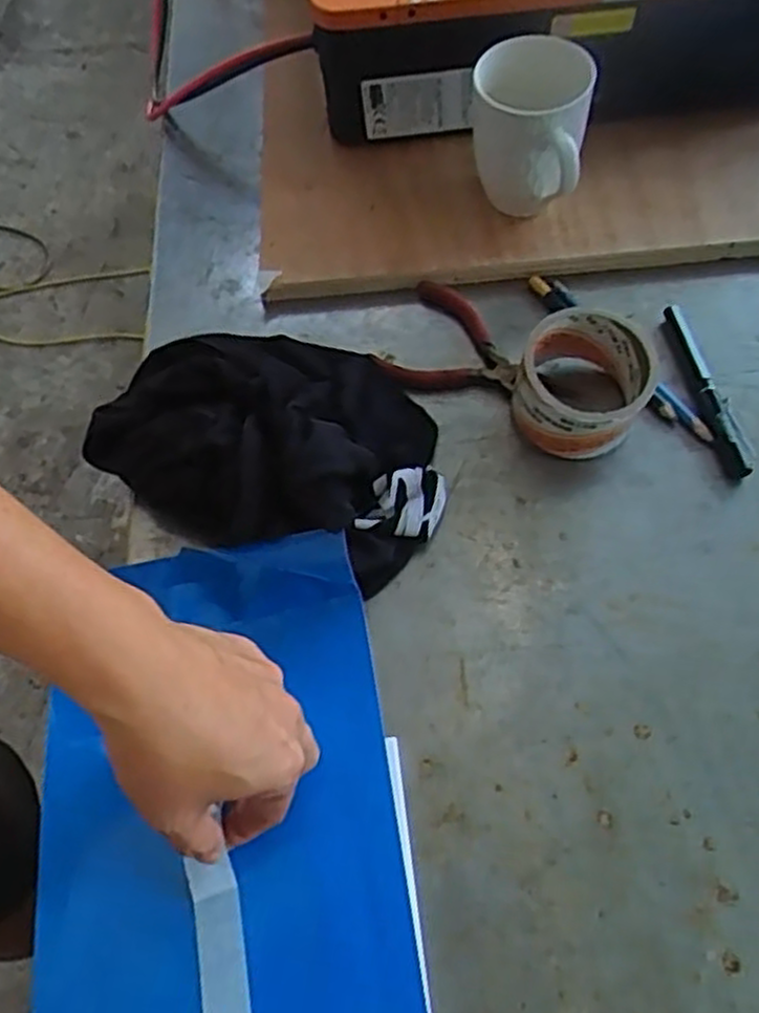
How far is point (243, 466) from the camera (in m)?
0.49
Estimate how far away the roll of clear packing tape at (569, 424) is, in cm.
52.6
